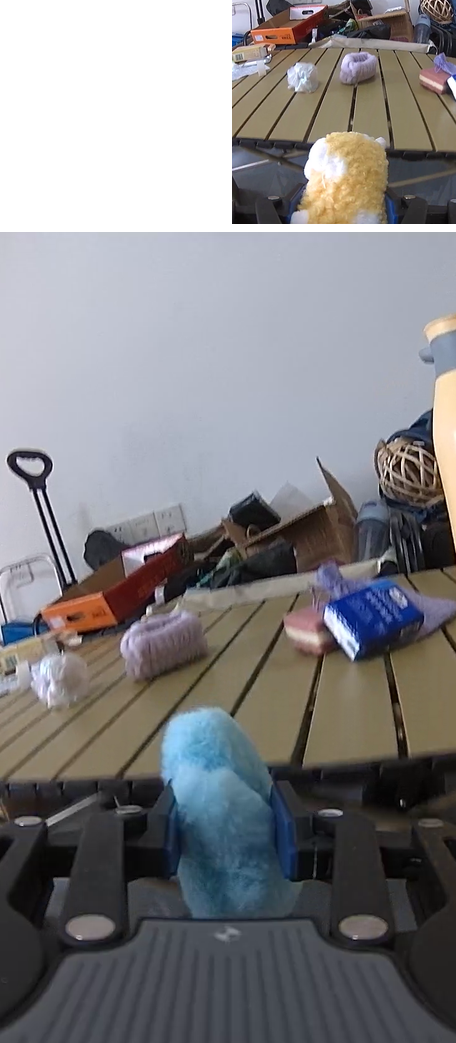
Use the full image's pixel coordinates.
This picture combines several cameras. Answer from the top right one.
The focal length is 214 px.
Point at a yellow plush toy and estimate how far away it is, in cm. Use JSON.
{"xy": [344, 196], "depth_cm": 10.8}
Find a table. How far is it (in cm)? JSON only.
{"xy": [372, 113], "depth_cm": 35.2}
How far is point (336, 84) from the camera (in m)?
0.46
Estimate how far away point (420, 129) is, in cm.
31.6
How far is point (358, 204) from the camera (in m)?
0.11
